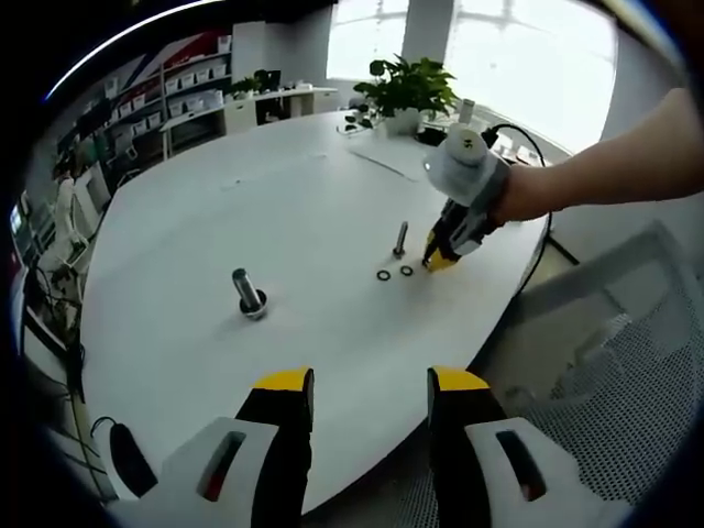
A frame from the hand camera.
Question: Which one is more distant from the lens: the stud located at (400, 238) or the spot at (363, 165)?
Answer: The spot at (363, 165).

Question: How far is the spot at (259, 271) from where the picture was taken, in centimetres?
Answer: Around 30.5 centimetres.

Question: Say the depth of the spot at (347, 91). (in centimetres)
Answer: Around 311.9 centimetres.

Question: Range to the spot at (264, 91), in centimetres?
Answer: Around 253.8 centimetres.

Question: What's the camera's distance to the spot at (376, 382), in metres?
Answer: Around 0.221 metres.

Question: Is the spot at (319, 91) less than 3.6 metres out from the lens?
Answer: Yes.

